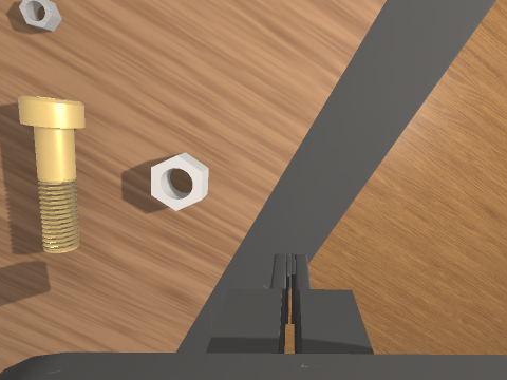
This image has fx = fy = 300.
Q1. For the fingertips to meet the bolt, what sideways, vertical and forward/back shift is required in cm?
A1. left: 14.2 centimetres, up: 3.2 centimetres, forward: 7.6 centimetres

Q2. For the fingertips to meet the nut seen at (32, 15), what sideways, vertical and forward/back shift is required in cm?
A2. left: 15.4 centimetres, up: 12.0 centimetres, forward: 9.5 centimetres

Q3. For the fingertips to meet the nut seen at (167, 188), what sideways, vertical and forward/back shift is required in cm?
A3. left: 8.3 centimetres, up: 1.4 centimetres, forward: 9.1 centimetres

